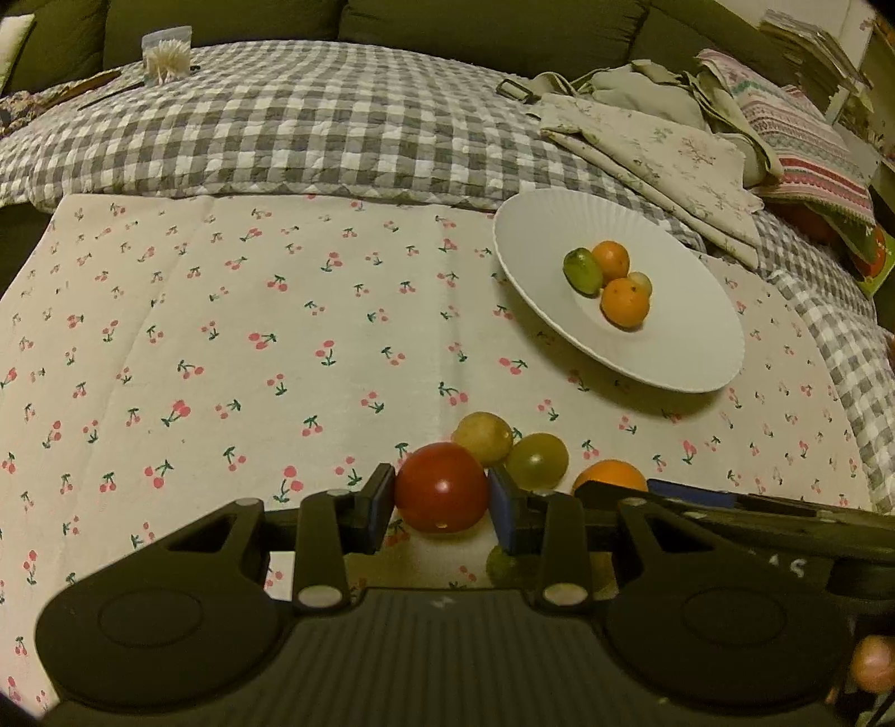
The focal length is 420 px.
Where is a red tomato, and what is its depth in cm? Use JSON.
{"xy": [439, 485], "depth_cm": 14.0}
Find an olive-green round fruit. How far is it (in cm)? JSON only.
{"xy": [582, 271], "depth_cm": 28.7}
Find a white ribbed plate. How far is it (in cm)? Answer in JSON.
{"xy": [688, 347], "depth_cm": 27.3}
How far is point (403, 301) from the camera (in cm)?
26.2
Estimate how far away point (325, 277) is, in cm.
26.6
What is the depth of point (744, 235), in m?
0.37
